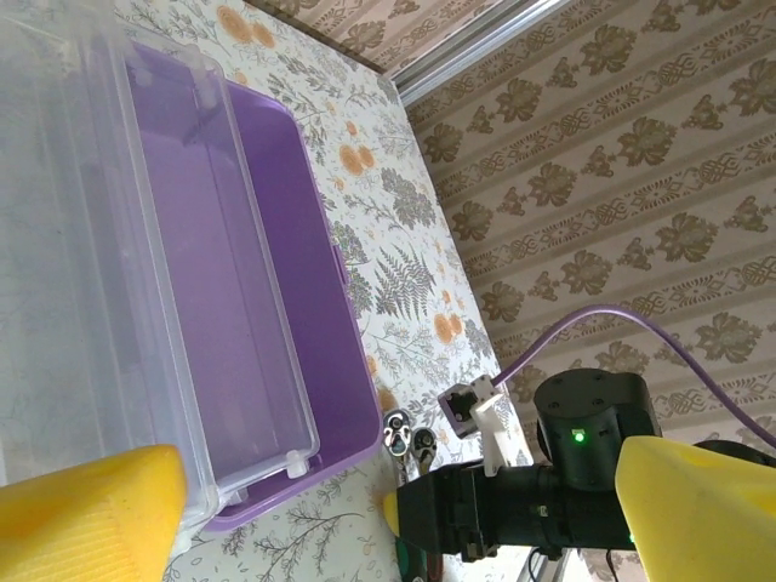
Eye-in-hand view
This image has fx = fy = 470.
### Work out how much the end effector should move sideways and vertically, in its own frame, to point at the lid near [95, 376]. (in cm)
Shift 16.6 cm to the left and 8.3 cm down.

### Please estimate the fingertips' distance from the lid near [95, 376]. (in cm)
I estimate 23.3 cm.

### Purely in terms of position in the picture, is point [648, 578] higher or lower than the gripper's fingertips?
Point [648, 578] is lower in the picture.

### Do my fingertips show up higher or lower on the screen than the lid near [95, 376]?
The fingertips are lower in the 2D image.

